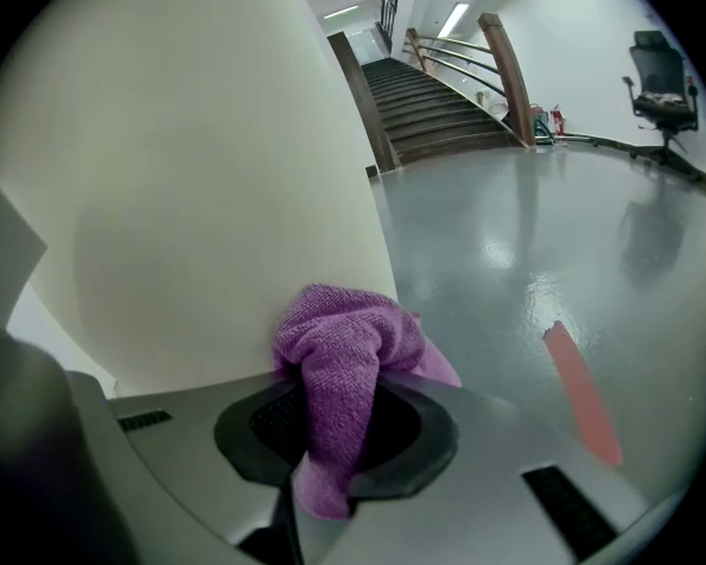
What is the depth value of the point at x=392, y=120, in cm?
163.8
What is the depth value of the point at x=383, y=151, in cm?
127.8
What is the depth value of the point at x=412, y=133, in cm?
143.7
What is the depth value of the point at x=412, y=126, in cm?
150.2
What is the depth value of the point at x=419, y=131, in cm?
141.4
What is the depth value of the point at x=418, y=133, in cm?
142.1
